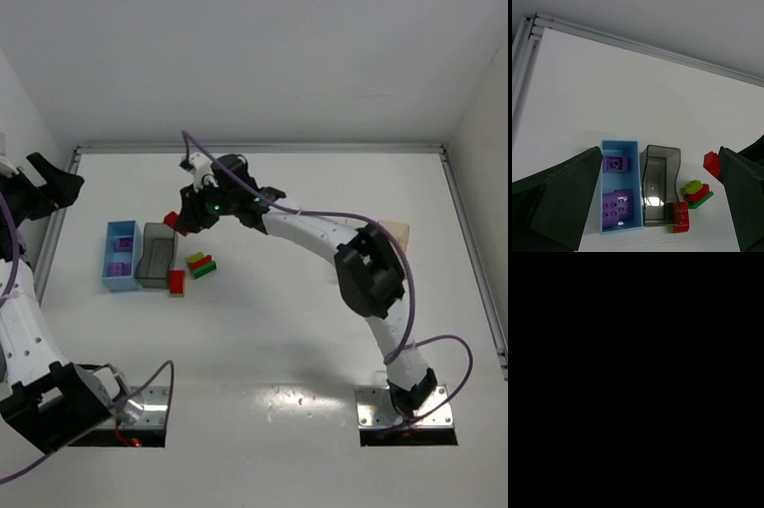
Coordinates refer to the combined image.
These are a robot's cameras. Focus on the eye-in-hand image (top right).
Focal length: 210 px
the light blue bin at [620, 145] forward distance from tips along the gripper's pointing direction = 17cm
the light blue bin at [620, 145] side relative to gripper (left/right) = left
